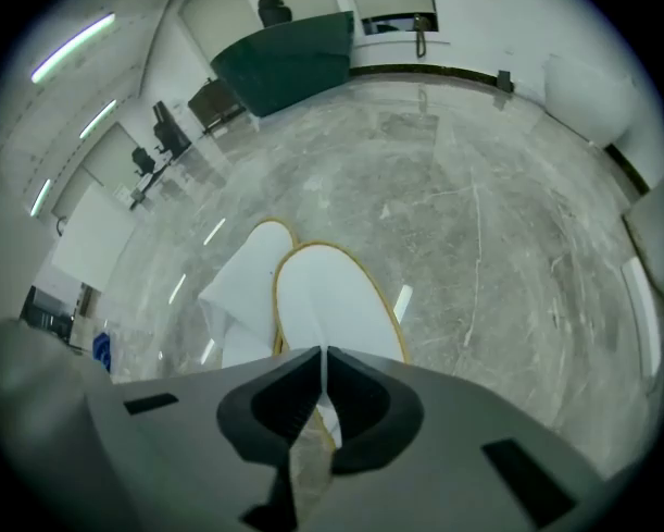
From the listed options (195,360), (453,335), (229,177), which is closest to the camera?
(453,335)

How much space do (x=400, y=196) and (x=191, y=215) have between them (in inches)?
21.73

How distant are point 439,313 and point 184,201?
83.8 centimetres

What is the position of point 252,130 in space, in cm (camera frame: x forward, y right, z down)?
(71.3, -44.4, -77.4)

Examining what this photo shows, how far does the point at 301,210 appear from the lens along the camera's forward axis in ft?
0.814

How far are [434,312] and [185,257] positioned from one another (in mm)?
466

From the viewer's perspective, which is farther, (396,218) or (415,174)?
(415,174)

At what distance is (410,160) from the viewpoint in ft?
0.800

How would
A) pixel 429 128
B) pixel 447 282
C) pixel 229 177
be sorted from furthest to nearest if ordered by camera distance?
pixel 229 177 → pixel 429 128 → pixel 447 282

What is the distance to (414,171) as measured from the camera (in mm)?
228

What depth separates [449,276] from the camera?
0.488 feet

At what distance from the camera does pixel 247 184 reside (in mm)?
354

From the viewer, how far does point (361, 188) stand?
0.237m

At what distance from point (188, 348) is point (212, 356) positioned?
65mm

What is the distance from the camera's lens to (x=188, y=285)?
9.86 inches

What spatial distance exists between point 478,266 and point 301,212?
0.244 metres

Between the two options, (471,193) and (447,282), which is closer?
(447,282)

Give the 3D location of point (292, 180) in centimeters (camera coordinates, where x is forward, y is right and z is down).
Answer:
(29.9, -7.7, -17.2)

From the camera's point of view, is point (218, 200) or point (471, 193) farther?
point (218, 200)

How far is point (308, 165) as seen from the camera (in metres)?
0.311

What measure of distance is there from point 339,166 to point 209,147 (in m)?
1.553

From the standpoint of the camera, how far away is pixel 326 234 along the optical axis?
21.3cm

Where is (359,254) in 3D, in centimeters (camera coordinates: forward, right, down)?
(18.7, 3.1, -1.4)
